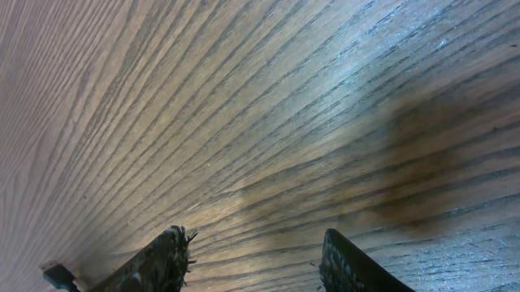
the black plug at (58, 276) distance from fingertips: 26.1 centimetres
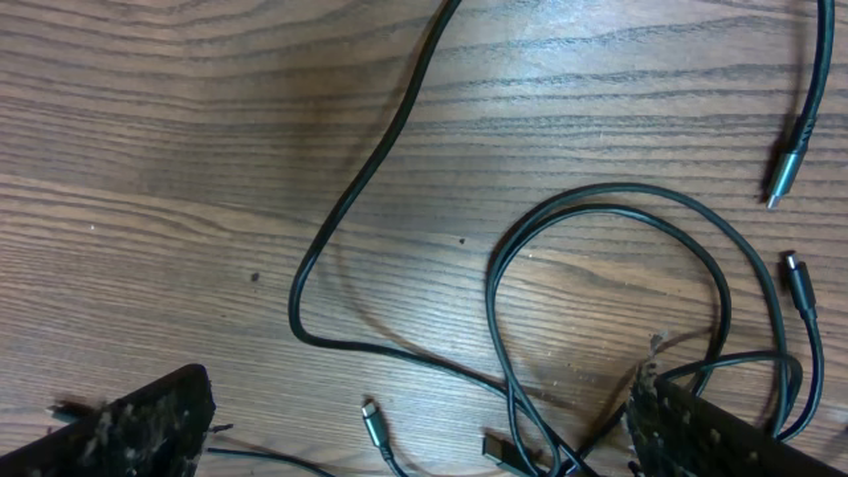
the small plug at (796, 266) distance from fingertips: 22.5 centimetres
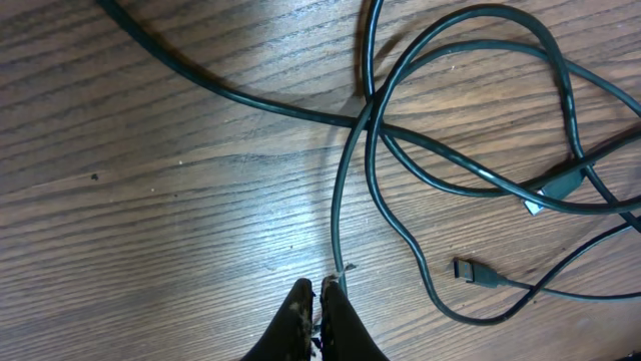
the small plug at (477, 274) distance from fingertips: 17.7 centimetres
